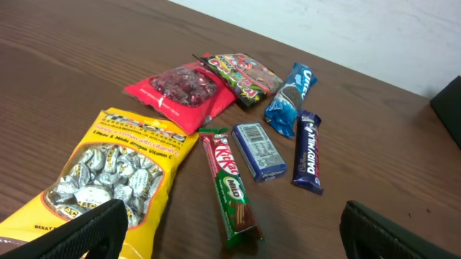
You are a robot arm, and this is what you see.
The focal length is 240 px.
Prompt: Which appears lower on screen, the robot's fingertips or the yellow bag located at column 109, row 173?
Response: In the picture, the robot's fingertips appear lower than the yellow bag located at column 109, row 173.

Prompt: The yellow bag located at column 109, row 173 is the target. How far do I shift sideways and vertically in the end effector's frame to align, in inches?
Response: The sideways and vertical offset from the gripper's axis to the yellow bag located at column 109, row 173 is 4 in to the left and 2 in down.

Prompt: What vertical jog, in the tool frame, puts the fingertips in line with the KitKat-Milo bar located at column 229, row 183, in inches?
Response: The up/down offset of the KitKat-Milo bar located at column 229, row 183 from the tool axis, in the tool frame, is 3 in down.

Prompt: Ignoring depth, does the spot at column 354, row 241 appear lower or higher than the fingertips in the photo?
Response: In the photo, the spot at column 354, row 241 appears lower than the fingertips.

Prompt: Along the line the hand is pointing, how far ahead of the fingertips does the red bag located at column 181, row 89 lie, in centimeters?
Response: Projected onto the approach axis, the distance from the fingertips to the red bag located at column 181, row 89 comes to 22 cm.

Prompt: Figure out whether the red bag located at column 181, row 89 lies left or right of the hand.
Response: To grasp the red bag located at column 181, row 89, the jaws have to slide left.

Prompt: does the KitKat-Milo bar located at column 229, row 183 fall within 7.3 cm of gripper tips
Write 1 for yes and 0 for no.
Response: 0

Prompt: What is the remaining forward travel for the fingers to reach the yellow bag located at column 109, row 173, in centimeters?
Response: The gripper's remaining advance to be level with the yellow bag located at column 109, row 173 is 10 cm.

